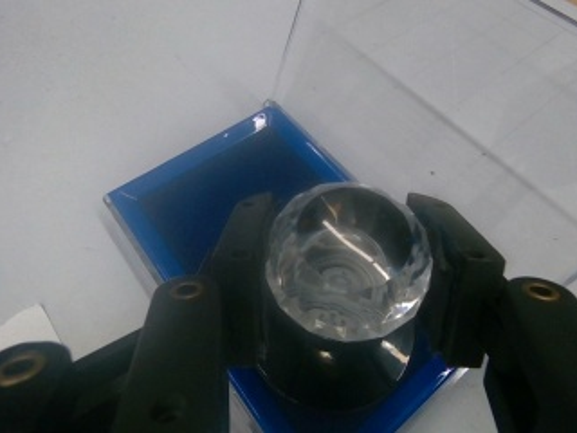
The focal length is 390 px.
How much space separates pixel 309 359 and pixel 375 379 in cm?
1.7

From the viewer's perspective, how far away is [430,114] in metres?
0.203

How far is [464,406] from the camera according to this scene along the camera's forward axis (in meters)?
0.133

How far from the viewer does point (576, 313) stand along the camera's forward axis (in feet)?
0.210

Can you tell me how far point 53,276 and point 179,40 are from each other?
0.494 feet

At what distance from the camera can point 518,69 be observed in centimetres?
22.1

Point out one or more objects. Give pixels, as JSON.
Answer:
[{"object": "clear faceted knob", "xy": [345, 262]}]

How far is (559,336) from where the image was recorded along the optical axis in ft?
0.192

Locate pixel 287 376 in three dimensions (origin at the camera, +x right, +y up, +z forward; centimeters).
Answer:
(0.0, -3.9, 9.6)

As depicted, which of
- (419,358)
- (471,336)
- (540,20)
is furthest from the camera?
(540,20)

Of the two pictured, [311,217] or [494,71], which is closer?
[311,217]

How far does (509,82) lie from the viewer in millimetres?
216

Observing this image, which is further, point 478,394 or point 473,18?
point 473,18

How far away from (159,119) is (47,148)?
0.176 ft

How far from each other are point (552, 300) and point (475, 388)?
8.5cm

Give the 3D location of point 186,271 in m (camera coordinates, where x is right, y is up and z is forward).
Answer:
(-0.037, -0.020, 0.144)

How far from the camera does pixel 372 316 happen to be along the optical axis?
0.081 m

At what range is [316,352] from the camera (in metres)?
0.096
